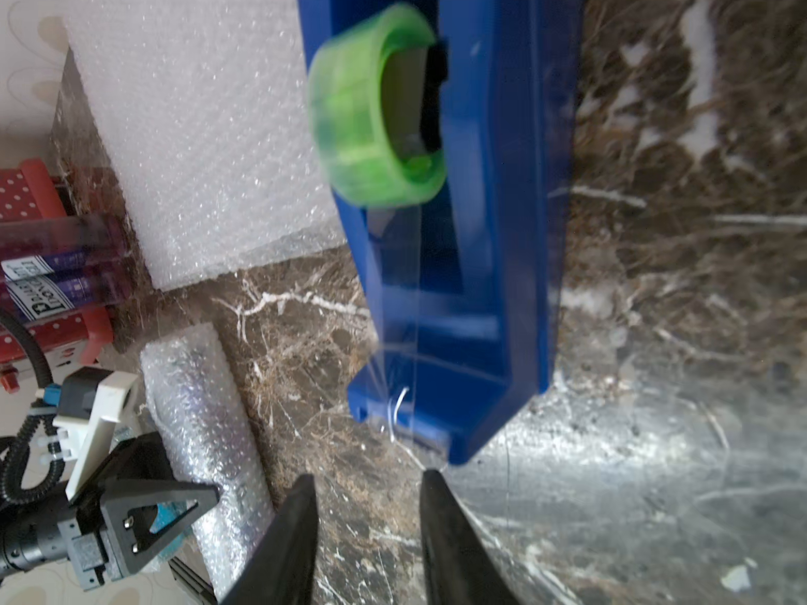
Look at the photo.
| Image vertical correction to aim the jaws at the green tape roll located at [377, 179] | up |
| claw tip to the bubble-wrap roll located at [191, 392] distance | 235 millimetres |
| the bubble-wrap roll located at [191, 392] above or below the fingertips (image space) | above |
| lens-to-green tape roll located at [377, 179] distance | 85 millimetres |
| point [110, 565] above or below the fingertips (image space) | below |
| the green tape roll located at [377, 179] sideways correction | right: 2 millimetres |
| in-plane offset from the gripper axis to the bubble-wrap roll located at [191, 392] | left: 143 millimetres and down: 104 millimetres |
